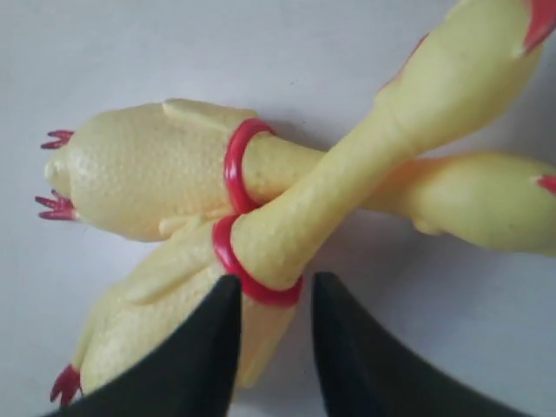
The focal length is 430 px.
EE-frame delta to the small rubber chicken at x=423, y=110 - Right by 5.4 cm, up by 4.4 cm, forward by 5.4 cm.
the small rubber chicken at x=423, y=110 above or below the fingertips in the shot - Above.
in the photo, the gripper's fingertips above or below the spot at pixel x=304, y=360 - Above.
